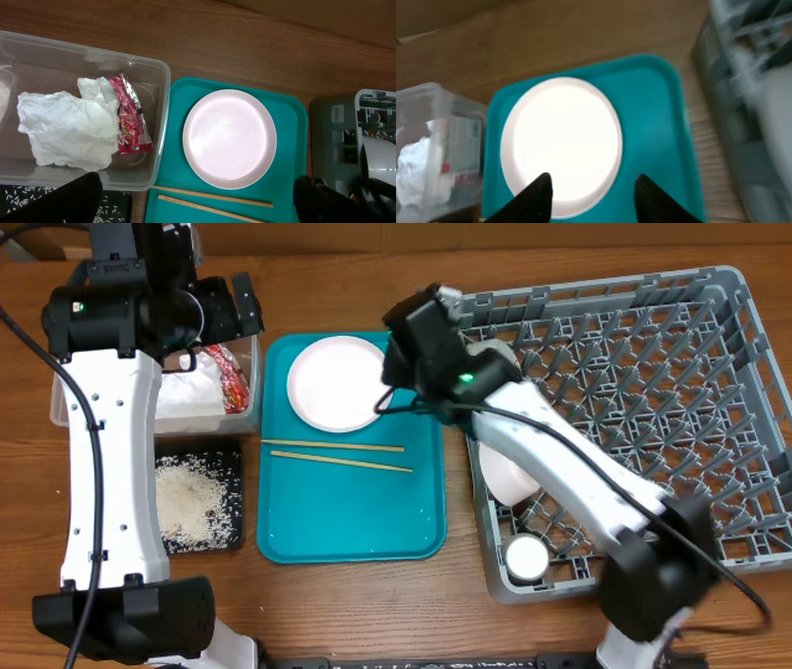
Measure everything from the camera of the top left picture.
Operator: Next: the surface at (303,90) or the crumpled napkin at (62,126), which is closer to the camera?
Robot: crumpled napkin at (62,126)
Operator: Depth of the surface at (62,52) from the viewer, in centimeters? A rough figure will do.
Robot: 29
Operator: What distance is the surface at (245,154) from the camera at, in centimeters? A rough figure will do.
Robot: 40
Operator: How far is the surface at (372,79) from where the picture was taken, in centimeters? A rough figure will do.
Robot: 50
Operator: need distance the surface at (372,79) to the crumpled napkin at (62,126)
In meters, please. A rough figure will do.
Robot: 0.69
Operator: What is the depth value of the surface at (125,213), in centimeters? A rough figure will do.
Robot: 34
